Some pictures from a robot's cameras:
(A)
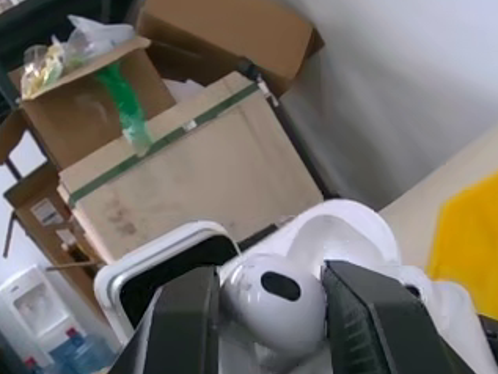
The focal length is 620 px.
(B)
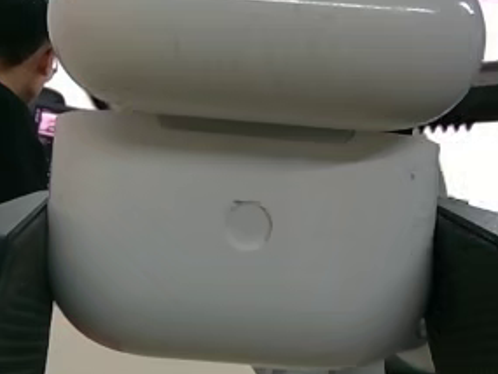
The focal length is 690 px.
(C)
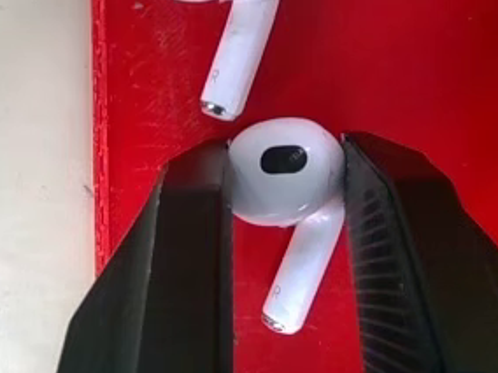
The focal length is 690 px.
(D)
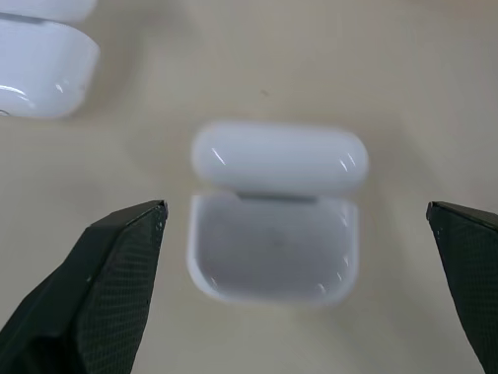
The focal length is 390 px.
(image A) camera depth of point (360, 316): 7.8 centimetres
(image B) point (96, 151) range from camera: 8.6 centimetres
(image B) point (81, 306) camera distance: 8.7 centimetres
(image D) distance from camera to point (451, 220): 8.4 centimetres
